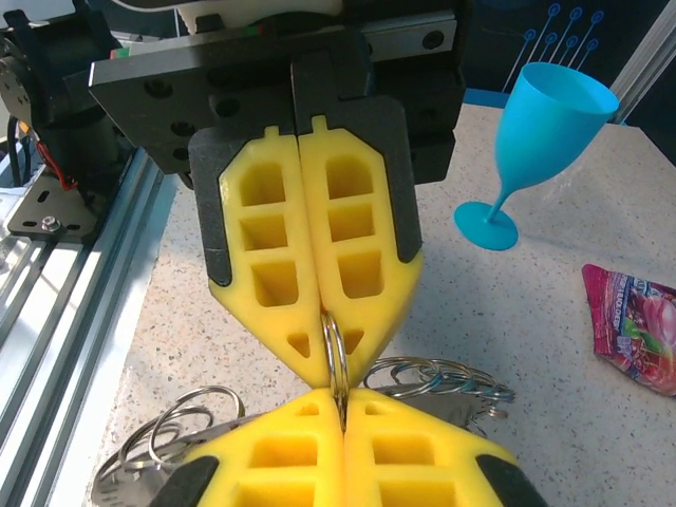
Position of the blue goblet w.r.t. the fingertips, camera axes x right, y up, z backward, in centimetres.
(16.7, 14.9, -22.5)
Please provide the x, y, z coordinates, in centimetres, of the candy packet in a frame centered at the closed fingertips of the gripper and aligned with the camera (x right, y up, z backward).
(26.9, -1.3, -28.6)
